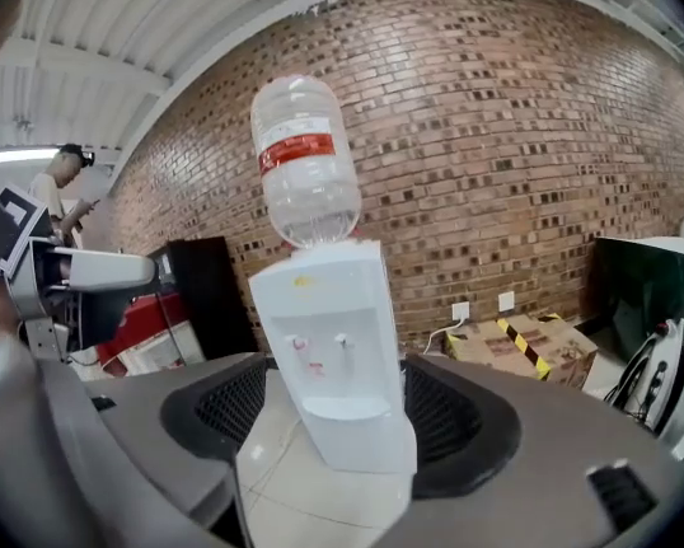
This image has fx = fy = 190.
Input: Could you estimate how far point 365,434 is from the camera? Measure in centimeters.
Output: 47.8 cm.
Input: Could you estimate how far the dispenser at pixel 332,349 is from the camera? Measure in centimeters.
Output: 43.4 cm.
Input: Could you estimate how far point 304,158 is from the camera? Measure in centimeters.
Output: 35.1 cm.
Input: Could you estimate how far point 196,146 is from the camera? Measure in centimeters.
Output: 101.0 cm.
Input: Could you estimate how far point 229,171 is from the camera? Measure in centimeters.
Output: 100.2 cm.
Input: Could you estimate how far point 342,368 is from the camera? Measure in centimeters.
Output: 45.2 cm.
